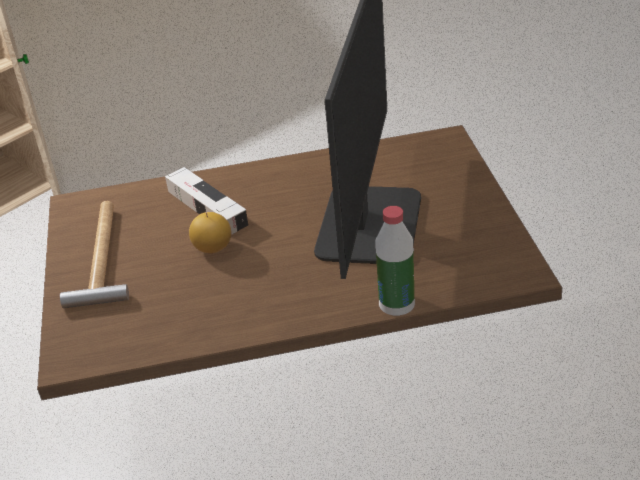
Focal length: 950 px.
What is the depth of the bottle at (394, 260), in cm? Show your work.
Physical size ~ 5.7 cm
Edge pixels: (376, 261), (413, 259)
Apparent size = sqrt((413 - 376)**2 + (261 - 259)**2) = 37 px
Depth = focal length * physical size / apparent size = 950 * 5.7 / 37 = 146.4 cm
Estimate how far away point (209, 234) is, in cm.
163.8
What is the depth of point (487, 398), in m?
2.201
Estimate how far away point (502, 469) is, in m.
2.039
